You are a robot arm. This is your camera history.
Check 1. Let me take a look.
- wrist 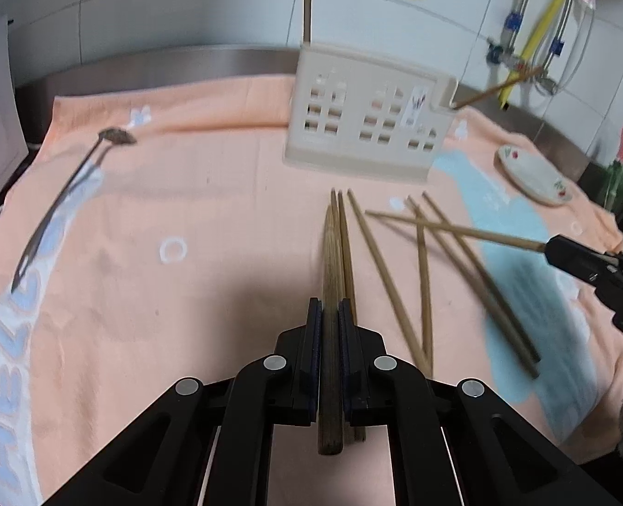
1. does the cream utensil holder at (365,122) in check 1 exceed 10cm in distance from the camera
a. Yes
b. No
a
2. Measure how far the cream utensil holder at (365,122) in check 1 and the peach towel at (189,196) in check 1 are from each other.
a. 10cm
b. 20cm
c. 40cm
b
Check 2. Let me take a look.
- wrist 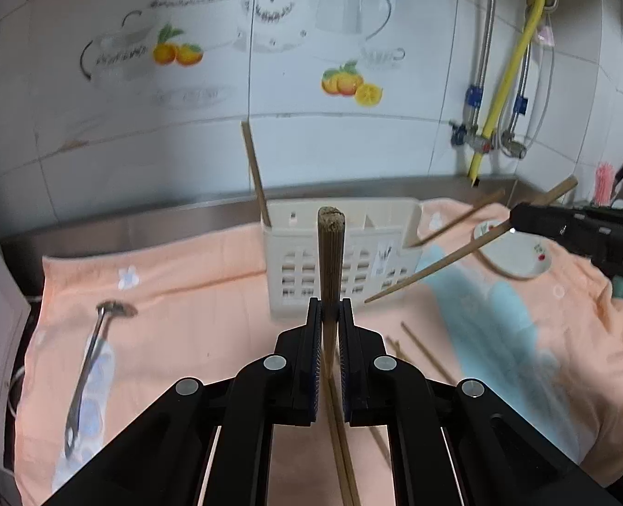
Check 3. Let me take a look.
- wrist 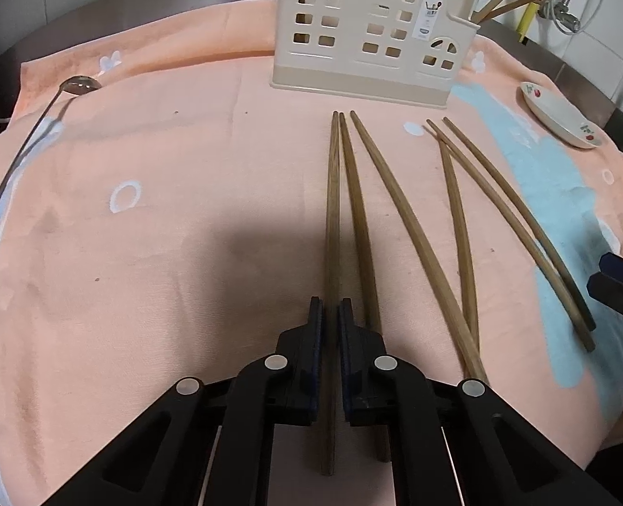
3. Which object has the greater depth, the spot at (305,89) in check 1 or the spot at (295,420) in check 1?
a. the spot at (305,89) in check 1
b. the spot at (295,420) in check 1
a
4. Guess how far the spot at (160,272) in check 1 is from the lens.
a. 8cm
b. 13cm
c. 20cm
c
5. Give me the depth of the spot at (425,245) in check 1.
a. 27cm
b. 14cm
a
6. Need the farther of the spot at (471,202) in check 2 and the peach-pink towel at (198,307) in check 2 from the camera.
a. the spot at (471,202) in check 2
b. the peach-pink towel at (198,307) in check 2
a
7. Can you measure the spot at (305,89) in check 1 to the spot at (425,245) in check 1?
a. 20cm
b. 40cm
a
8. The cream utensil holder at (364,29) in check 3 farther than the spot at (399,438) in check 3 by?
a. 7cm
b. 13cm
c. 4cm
b
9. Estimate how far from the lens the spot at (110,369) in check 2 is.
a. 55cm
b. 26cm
b
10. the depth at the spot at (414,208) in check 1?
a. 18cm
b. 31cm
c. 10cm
b
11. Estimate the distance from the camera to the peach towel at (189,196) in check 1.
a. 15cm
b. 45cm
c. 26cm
c
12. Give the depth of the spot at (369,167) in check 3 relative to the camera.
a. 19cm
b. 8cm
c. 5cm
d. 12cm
a
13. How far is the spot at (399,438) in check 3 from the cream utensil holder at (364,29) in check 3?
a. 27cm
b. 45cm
a
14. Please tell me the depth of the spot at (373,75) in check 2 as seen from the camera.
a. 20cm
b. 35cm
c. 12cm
b
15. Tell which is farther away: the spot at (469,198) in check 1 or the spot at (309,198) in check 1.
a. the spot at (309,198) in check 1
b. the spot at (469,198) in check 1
b
